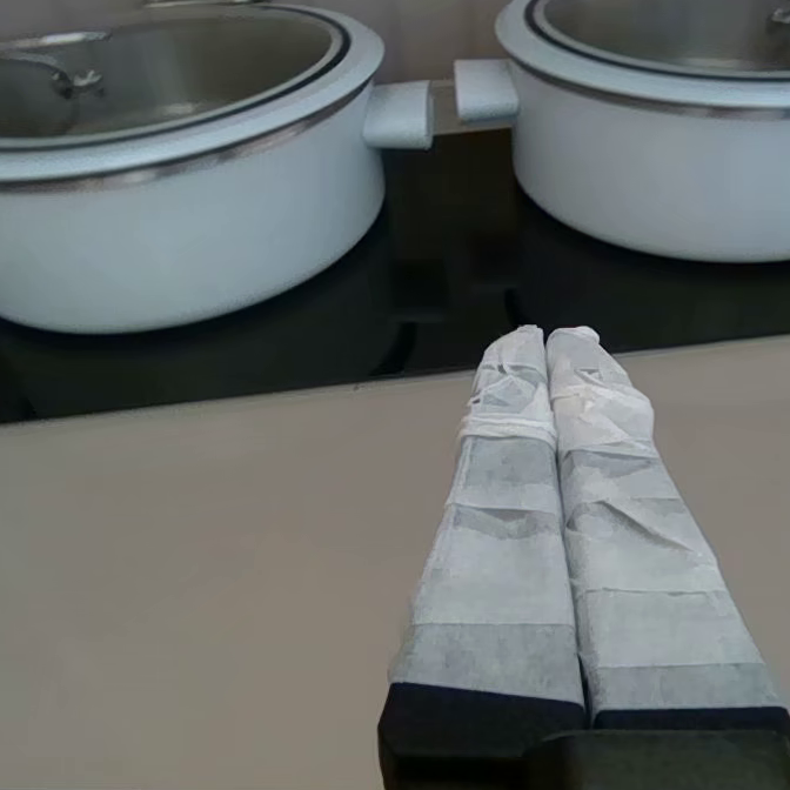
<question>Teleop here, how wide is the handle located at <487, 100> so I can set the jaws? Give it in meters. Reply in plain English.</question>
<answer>About 0.043 m, judging by the image.</answer>
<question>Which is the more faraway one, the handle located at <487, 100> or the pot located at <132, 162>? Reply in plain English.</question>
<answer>The handle.</answer>
